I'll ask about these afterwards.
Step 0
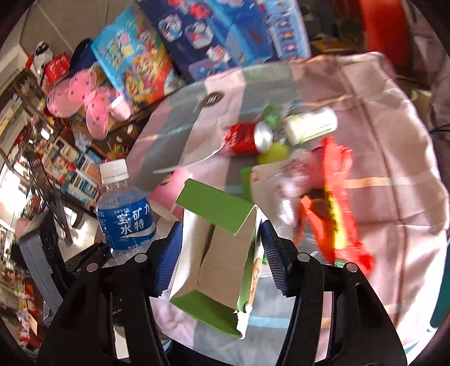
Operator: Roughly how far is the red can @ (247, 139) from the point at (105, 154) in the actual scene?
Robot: 1346 millimetres
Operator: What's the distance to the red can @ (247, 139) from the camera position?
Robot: 272 millimetres
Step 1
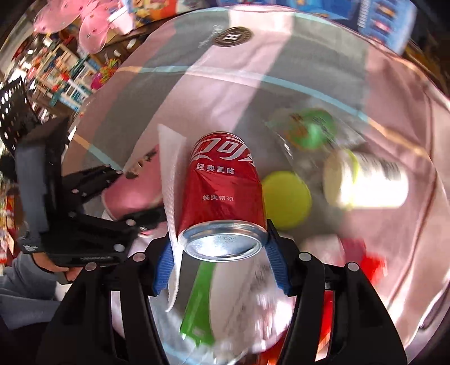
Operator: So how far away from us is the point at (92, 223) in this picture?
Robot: 113 millimetres
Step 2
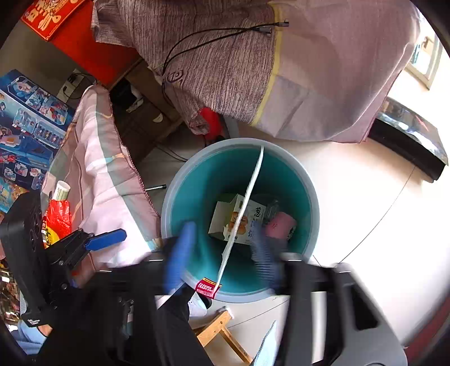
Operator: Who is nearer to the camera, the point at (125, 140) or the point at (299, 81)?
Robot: The point at (299, 81)
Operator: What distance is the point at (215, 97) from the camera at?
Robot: 272 millimetres
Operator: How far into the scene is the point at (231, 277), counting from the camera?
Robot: 259 millimetres
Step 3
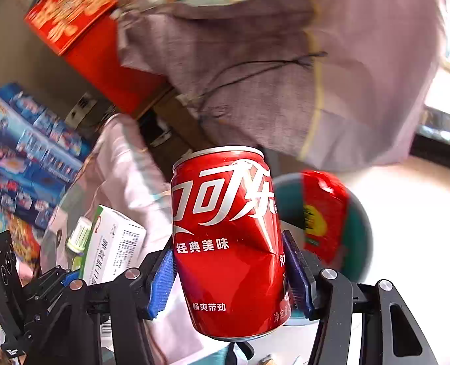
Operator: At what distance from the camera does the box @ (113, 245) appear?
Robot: 157 millimetres
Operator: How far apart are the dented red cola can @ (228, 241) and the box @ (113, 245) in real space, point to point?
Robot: 129 millimetres
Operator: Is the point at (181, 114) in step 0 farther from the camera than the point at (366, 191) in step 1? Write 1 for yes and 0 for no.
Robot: 1
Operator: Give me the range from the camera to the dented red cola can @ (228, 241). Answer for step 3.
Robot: 86 millimetres
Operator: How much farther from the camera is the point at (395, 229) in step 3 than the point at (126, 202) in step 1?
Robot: 354 millimetres
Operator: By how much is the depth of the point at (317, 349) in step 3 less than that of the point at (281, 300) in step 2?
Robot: 455 millimetres
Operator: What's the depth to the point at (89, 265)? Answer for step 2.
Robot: 230 millimetres
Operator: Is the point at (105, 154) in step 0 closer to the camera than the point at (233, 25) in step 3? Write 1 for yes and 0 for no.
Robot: 0
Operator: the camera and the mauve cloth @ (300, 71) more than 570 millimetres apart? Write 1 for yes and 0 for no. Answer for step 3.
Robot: 0
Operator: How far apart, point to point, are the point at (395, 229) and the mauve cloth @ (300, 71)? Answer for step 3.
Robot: 594 millimetres
